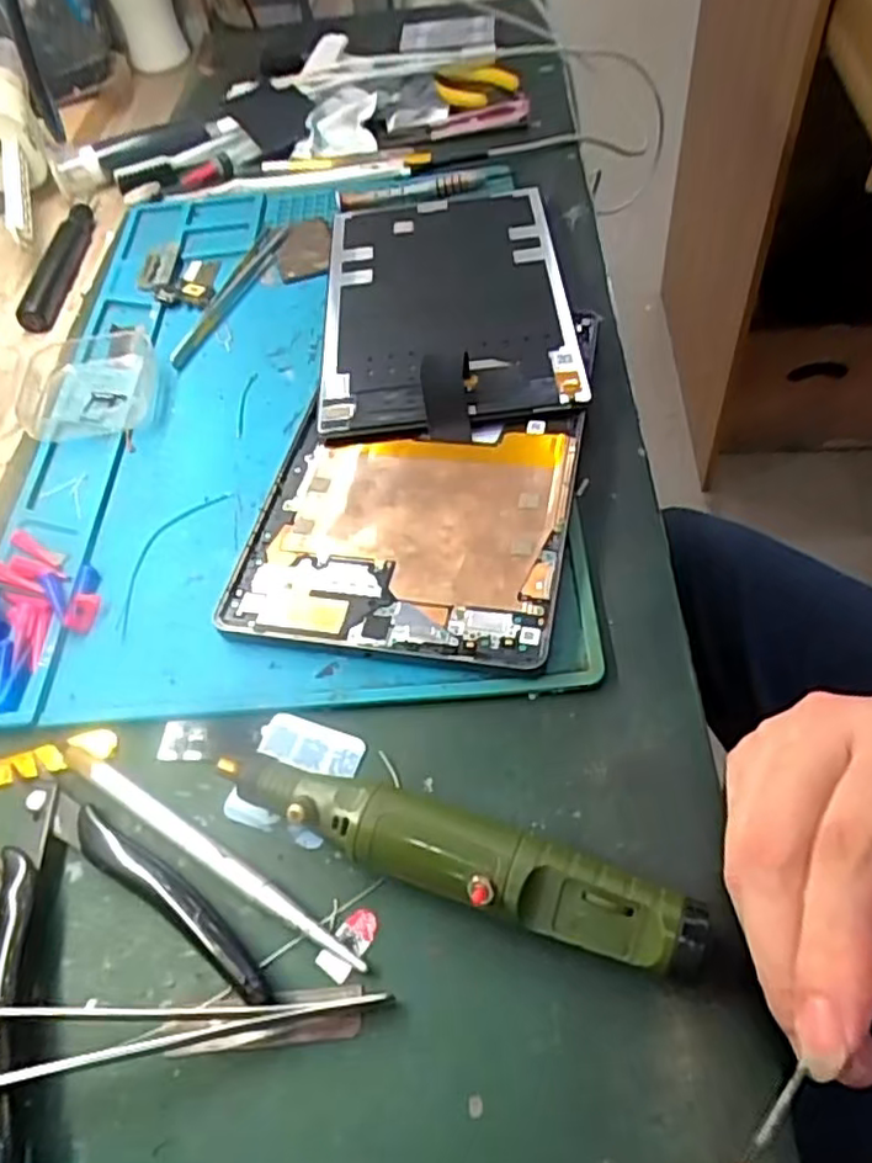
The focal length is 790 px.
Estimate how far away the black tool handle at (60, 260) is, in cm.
49.3
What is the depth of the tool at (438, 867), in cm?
23.6
